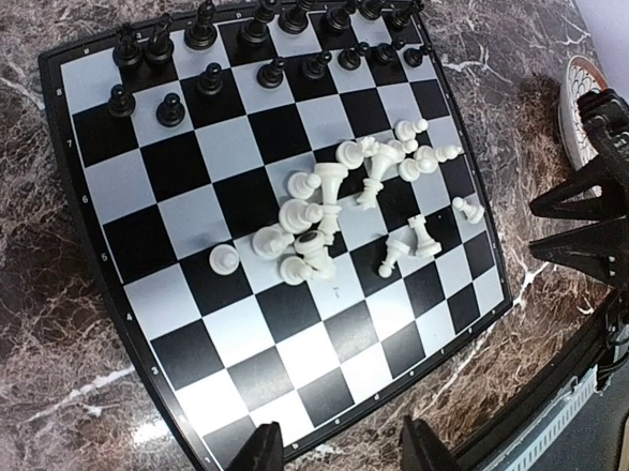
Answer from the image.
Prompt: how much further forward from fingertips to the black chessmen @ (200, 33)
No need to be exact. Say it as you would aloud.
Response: Fourteen centimetres

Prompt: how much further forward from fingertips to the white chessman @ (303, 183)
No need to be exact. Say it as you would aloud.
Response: Thirteen centimetres

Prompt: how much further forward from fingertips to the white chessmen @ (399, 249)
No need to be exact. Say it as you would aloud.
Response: Sixteen centimetres

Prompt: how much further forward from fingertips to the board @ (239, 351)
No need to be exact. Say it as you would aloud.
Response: Nine centimetres

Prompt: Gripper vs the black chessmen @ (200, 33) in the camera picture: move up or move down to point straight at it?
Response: Up

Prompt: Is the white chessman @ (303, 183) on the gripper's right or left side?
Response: Left

